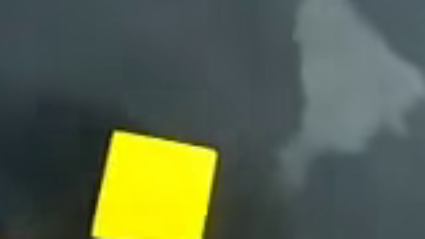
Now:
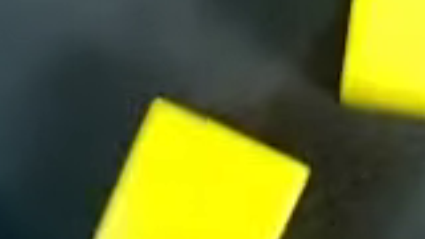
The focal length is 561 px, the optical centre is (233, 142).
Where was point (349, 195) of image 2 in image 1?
out of view
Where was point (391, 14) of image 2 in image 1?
[125, 194]
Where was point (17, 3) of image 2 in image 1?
out of view
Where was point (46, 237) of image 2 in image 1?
out of view
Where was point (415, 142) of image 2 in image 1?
out of view
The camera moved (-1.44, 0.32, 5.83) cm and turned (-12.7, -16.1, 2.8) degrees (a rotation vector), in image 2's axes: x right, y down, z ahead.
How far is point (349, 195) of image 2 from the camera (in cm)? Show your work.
Same point in image 1: out of view, so can't triangulate
Depth ≈ 12.4 cm
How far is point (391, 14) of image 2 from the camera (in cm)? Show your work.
Same point in image 1: (125, 194)
Lens distortion: too large to triangulate
Depth ≈ 9.4 cm
